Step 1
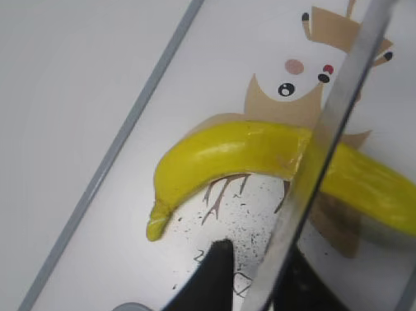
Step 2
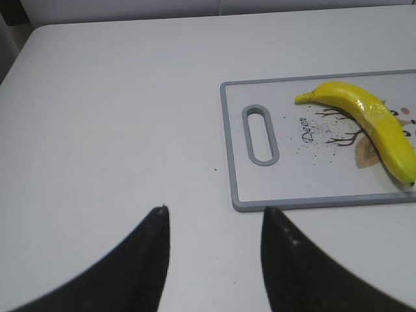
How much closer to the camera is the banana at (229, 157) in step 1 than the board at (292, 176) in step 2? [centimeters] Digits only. 15.0
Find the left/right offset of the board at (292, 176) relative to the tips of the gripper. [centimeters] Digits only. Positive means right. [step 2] 9.9
